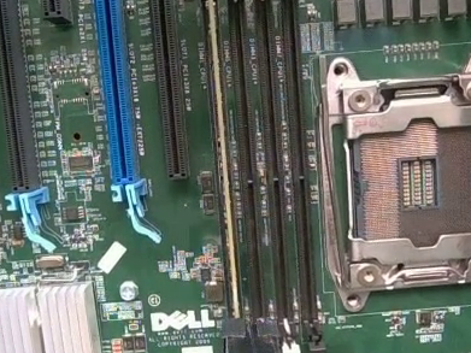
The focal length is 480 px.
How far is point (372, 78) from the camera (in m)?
0.188
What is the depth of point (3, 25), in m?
0.181
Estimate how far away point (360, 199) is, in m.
0.190
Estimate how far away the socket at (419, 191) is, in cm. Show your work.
Real size: about 8.3 cm
Edges: (412, 81), (425, 286)
Size in the image = sqrt((425 - 412)^2 + (286 - 81)^2) = 205 px
Depth = focal length * real size / size in the image = 480 * 8.3 / 205 = 19.4 cm
